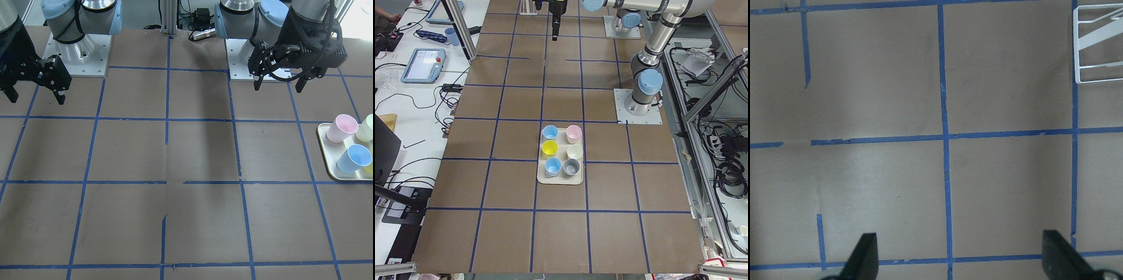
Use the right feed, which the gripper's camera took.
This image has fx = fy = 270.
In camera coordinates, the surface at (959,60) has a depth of forty-nine centimetres.
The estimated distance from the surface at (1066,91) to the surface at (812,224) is fifty-four centimetres.
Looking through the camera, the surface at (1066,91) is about forty-nine centimetres away.
